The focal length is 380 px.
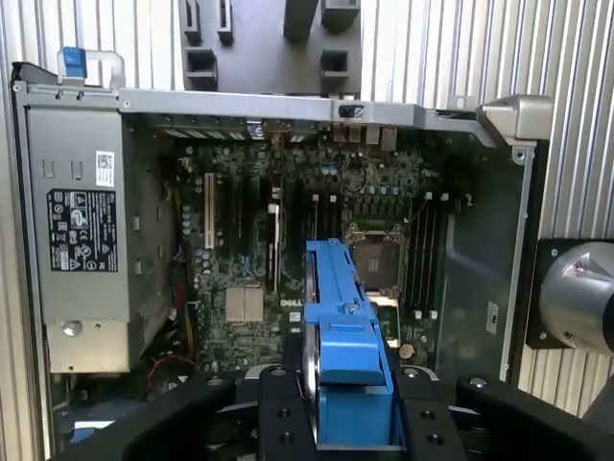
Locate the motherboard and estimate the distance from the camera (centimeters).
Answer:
(250,250), 44.7 centimeters

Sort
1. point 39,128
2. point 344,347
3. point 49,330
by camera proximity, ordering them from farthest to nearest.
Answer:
point 49,330 > point 39,128 > point 344,347

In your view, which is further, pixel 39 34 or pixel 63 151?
pixel 39 34

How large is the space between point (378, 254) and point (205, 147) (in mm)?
237

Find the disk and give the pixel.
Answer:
[338,318]

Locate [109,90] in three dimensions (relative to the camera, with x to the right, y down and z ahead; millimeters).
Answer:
(-144, -105, 274)

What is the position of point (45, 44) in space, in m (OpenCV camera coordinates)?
(-0.289, -0.210, 0.413)

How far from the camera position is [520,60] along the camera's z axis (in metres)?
0.469

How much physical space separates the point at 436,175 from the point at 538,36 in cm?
22.5

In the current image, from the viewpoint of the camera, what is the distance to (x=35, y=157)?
0.906 feet

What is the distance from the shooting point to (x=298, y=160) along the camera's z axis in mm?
437

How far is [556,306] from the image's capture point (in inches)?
19.67

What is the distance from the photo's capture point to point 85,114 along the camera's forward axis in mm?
275

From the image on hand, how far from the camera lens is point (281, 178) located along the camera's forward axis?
0.374m

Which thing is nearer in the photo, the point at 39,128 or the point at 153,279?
the point at 39,128

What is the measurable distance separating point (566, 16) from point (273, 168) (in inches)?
16.26

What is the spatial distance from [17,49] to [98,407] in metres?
0.388

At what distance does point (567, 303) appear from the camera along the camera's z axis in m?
0.486

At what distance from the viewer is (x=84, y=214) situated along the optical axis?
0.940ft
